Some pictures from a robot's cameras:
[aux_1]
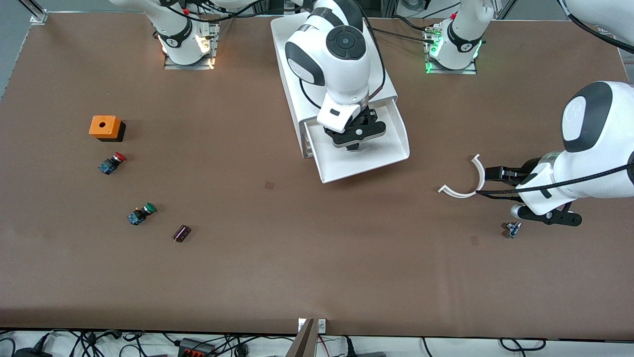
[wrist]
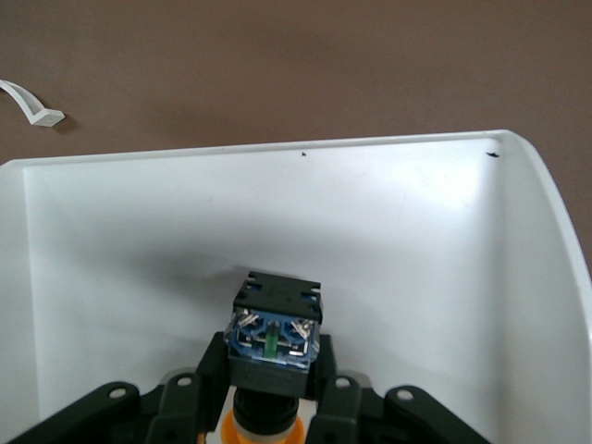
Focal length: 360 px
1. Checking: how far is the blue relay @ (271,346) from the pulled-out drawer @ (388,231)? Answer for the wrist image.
Approx. 9.1 centimetres
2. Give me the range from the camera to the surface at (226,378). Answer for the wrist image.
Approx. 14.3 centimetres
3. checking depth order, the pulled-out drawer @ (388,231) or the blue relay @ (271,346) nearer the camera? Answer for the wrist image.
The blue relay
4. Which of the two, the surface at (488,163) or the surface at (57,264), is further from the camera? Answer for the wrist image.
The surface at (57,264)
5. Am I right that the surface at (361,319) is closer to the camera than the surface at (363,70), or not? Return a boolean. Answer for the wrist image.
True
